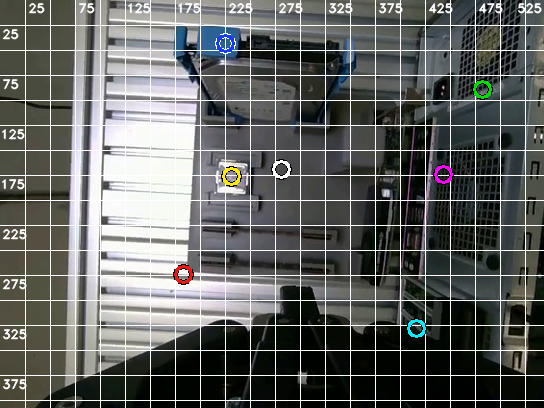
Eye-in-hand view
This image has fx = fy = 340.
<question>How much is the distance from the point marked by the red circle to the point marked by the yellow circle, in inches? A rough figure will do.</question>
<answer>about 5 in</answer>
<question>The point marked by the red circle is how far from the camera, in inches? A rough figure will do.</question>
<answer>about 15 in</answer>
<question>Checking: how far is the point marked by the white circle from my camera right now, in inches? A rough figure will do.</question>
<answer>about 14 in</answer>
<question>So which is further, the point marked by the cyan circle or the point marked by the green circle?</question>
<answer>the point marked by the cyan circle</answer>
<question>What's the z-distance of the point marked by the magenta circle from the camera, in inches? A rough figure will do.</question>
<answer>about 12 in</answer>
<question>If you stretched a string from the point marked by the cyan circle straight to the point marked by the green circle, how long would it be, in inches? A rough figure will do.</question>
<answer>about 9 in</answer>
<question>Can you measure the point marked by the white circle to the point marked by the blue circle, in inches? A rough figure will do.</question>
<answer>about 7 in</answer>
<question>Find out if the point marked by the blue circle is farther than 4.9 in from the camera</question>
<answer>yes</answer>
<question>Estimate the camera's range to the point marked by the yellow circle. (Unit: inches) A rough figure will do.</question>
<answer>about 14 in</answer>
